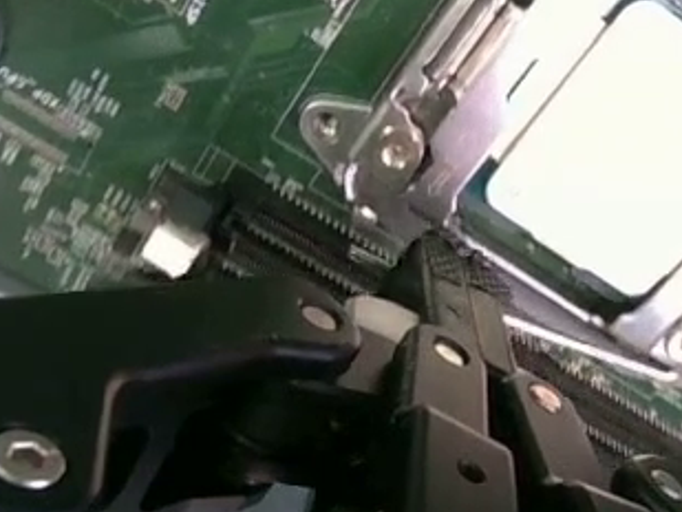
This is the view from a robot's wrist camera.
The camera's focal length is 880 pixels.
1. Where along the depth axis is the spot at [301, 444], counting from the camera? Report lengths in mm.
around 107 mm
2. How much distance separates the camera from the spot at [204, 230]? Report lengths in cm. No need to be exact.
around 15 cm
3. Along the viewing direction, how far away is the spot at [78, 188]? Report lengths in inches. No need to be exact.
around 7 in
